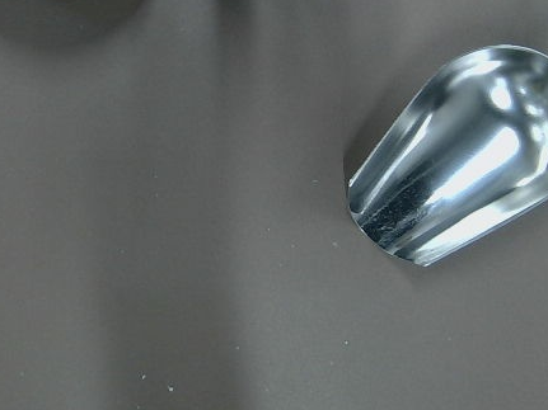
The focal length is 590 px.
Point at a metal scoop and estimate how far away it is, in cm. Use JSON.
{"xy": [492, 137], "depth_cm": 35.7}
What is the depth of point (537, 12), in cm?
38.4
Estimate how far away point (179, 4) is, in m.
0.399
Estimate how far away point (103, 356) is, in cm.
38.7
